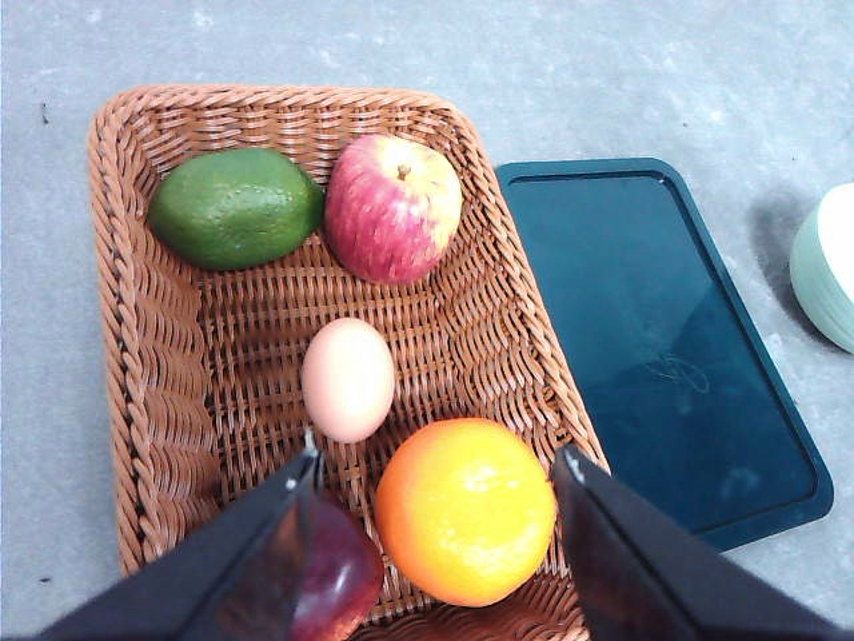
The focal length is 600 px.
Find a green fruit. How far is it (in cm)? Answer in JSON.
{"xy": [235, 207], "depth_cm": 28.6}
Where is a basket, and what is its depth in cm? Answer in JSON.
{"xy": [206, 346], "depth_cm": 30.5}
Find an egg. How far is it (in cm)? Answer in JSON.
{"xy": [348, 366], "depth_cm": 27.9}
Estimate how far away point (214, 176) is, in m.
0.285
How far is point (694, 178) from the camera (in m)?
0.487
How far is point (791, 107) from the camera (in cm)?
57.3
